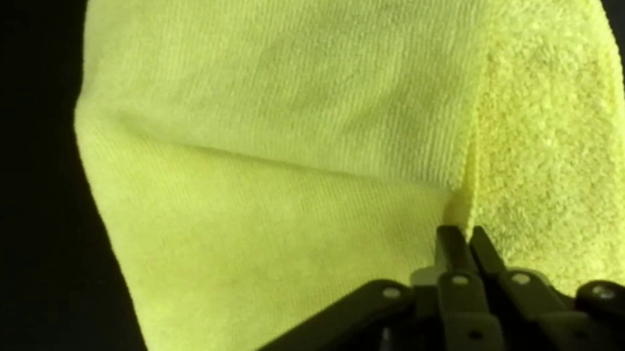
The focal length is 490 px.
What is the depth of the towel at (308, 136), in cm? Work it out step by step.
True size ≈ 18.6 cm
Opposite edges: (95, 201), (614, 45)
Size in pixels = √((614 - 95)² + (201 - 45)²) = 542 px
Depth = focal length · true size / size in pixels = 490 · 18.6 / 542 = 16.8 cm
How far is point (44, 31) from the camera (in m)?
0.208
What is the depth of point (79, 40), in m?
0.205
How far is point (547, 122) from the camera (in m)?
0.157
